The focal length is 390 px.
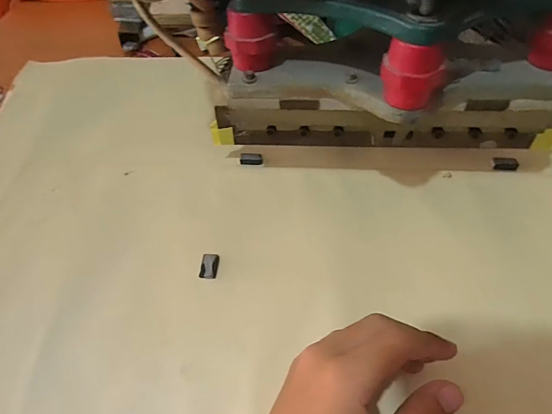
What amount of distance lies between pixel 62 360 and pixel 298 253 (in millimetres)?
200

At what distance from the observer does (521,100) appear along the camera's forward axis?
29.1 centimetres

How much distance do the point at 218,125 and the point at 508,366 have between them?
1.031 ft

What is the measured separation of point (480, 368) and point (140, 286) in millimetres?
272

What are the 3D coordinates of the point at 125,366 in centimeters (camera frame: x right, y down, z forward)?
(-11.2, 11.8, 28.6)

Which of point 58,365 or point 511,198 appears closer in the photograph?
point 58,365

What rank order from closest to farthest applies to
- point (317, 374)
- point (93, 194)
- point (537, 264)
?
point (317, 374) < point (537, 264) < point (93, 194)

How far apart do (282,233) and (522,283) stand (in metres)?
0.201

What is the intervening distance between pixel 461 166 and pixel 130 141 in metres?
0.365

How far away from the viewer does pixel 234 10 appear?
0.284 m

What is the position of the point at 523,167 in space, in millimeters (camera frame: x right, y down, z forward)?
(252, -40, 391)

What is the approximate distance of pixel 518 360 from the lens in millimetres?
277

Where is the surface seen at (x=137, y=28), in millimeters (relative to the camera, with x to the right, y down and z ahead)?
(-215, -277, 600)

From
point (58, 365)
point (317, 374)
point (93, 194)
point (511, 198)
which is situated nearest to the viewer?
point (317, 374)

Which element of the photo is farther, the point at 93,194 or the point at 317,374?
the point at 93,194

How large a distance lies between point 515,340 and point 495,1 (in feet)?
0.768

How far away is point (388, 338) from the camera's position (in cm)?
21.7

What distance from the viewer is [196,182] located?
40.6cm

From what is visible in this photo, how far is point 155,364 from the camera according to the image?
0.288 metres

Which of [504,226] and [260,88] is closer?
[260,88]

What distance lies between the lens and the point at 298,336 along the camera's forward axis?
0.295 metres

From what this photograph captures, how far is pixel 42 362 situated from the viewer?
29.2 centimetres

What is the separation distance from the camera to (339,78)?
300 millimetres
